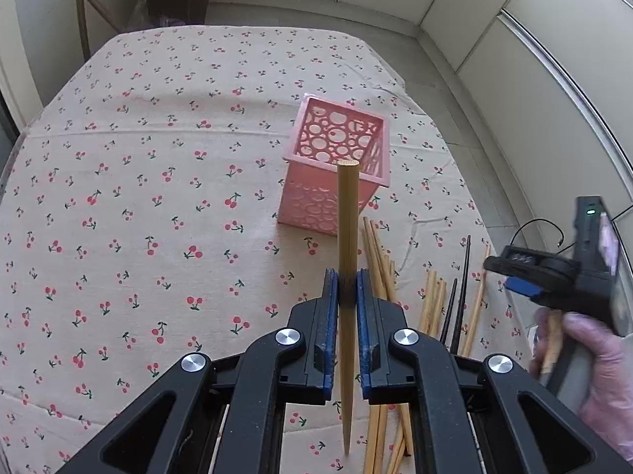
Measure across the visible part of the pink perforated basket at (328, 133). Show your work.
True size ≈ 11.8 cm
Edges: (318, 231), (354, 107)
Size in pixels = √((354 − 318)² + (231 − 107)²) = 129 px
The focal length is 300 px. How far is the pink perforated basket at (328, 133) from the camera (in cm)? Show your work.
Distance = focal length × true size ÷ size in pixels = 300 × 11.8 ÷ 129 = 27.4 cm
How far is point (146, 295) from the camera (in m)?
0.20
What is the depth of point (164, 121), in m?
0.30
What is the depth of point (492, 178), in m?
0.90
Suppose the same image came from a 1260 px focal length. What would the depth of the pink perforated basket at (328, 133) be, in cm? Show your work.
Distance = focal length × true size ÷ size in pixels = 1260 × 11.8 ÷ 129 = 115.3 cm
